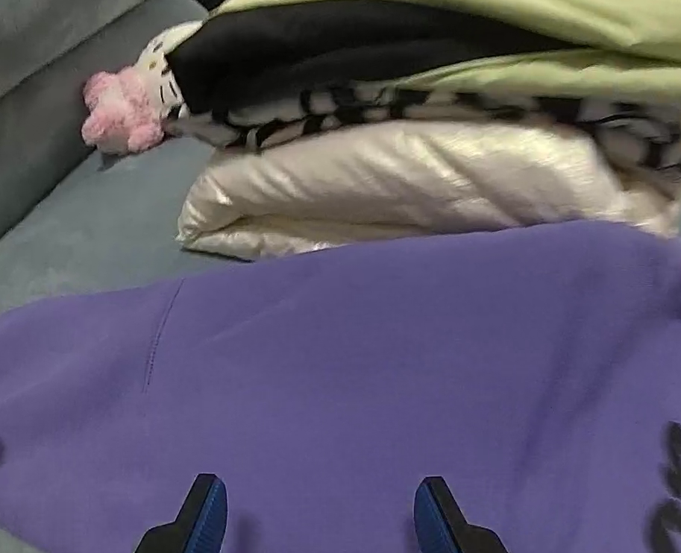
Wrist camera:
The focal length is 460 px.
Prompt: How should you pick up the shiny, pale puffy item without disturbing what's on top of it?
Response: Lift the things resting on it off first, then grip it gently so the smooth fabric doesn't snag.

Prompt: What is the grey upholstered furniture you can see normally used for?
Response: It is normally used for sitting or lounging on.

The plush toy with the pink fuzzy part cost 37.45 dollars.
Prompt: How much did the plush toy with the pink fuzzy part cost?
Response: 37.45 dollars

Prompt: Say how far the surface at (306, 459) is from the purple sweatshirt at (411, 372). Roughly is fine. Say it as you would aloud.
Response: Two inches.

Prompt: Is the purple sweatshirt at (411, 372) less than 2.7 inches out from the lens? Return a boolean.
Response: False

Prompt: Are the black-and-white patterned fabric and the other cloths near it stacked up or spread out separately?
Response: Stacked in a pile

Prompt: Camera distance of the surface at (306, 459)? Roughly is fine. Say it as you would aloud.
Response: Six inches.

